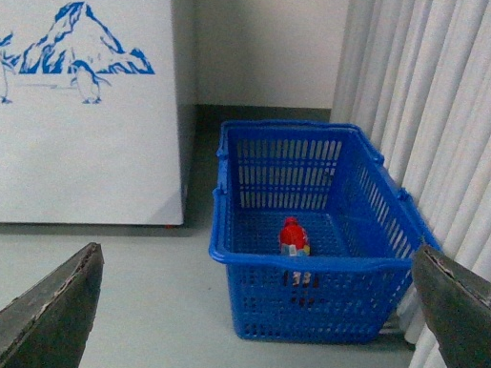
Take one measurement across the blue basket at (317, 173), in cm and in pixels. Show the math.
Real span ≈ 33.7 cm
Edge pixels: (213, 227), (433, 238)
Span in pixels = sqrt((433 - 213)^2 + (238 - 227)^2) = 220 px
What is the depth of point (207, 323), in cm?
74.1
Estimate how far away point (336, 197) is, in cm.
95.3
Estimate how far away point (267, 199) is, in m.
0.985
